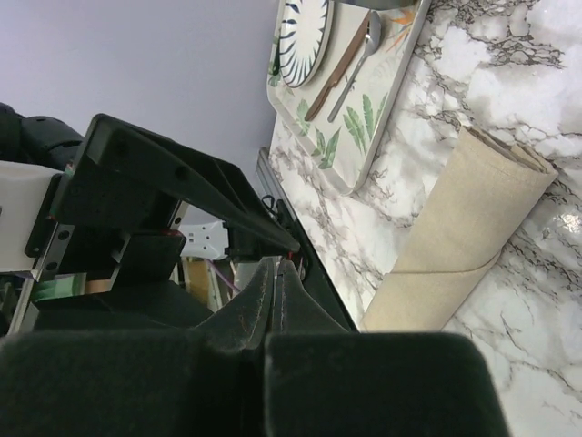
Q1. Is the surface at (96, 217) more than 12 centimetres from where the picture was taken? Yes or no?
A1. yes

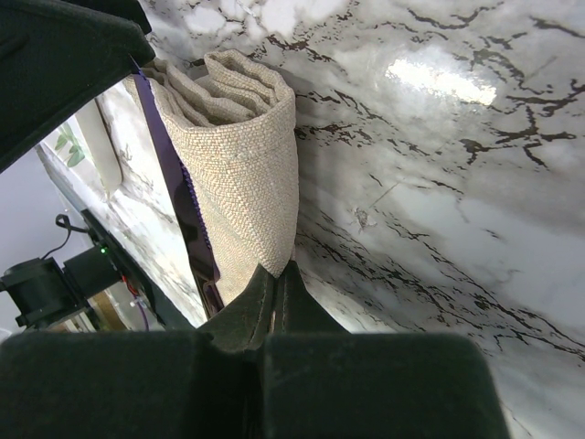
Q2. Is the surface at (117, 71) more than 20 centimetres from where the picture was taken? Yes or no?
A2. no

